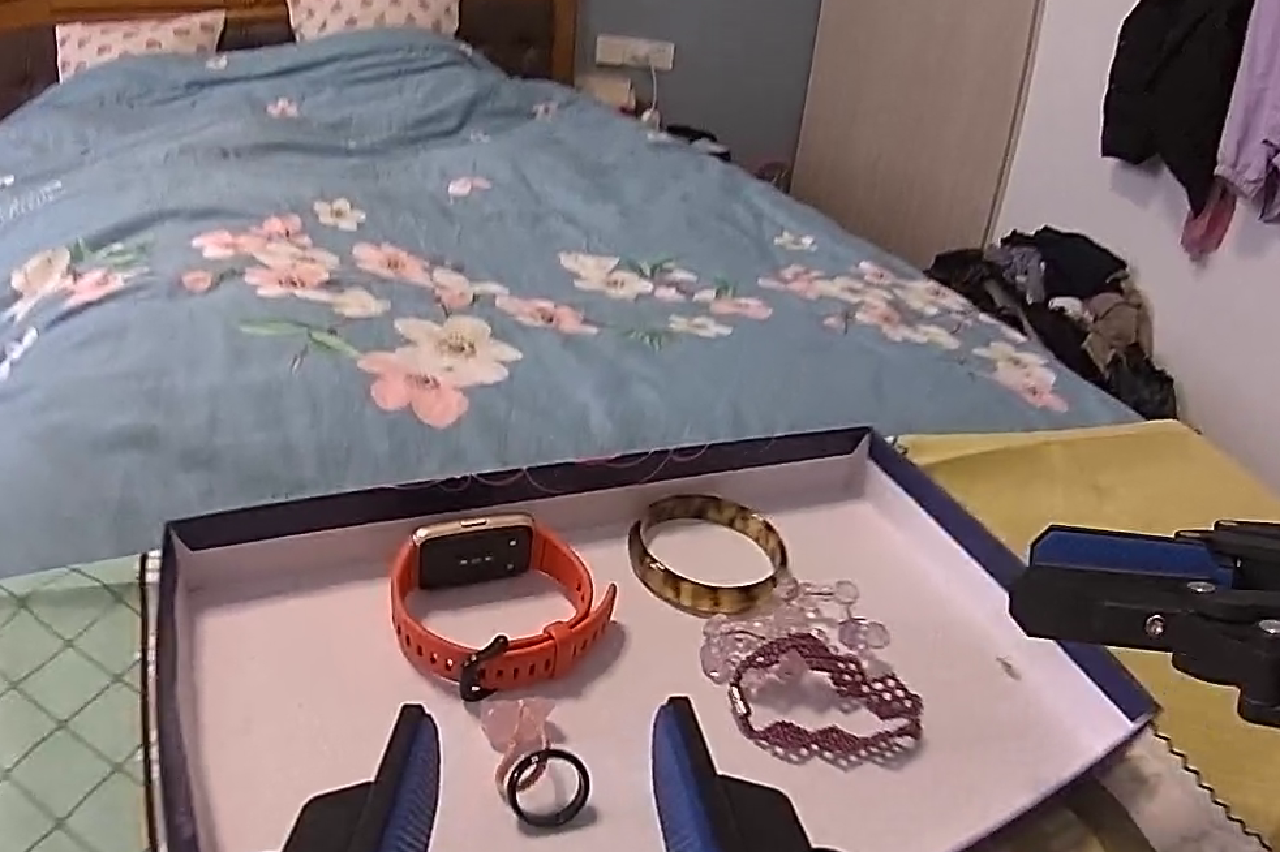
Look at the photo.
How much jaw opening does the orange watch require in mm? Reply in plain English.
Something like 68mm.
